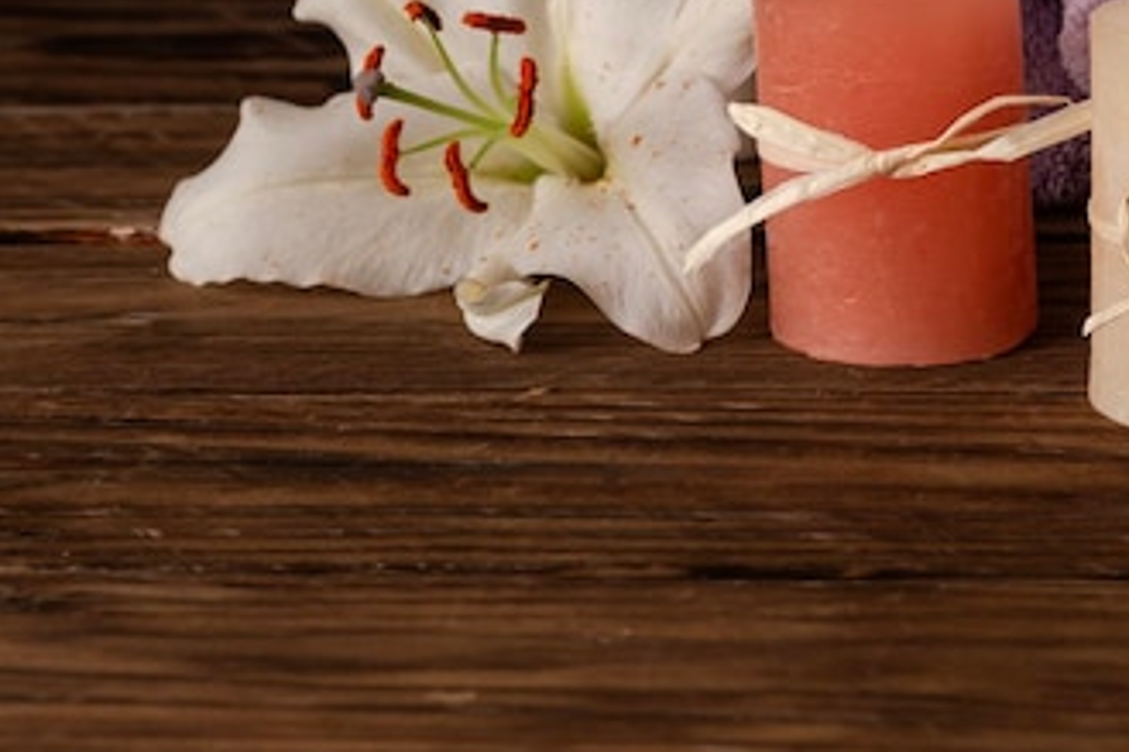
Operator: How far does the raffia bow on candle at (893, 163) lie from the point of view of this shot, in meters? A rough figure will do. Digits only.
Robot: 0.96
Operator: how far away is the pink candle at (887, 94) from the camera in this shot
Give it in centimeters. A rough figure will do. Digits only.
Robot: 97
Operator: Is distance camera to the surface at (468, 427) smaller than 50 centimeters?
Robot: no
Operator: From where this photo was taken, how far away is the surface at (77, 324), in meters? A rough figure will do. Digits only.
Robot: 1.02
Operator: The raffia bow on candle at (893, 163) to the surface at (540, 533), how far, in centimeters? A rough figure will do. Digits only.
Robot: 11
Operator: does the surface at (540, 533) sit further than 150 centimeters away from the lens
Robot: no
